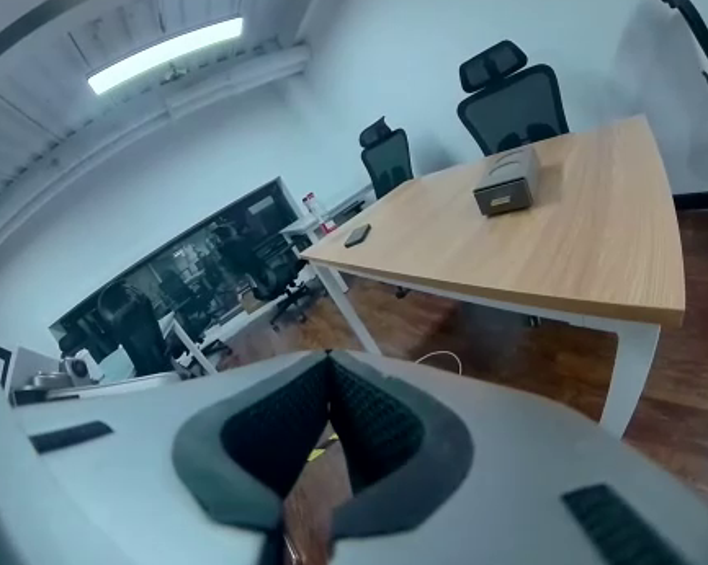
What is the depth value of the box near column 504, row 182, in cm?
Maybe 44.6 centimeters.
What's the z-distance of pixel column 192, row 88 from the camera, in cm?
That's 160.8 centimeters.
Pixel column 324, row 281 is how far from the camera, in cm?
The camera is 123.4 centimeters from pixel column 324, row 281.
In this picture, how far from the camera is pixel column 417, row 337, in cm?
It's about 144.5 centimeters away.
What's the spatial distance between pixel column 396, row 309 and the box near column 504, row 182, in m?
I'd say 1.378 meters.
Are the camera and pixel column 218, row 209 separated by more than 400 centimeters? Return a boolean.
false
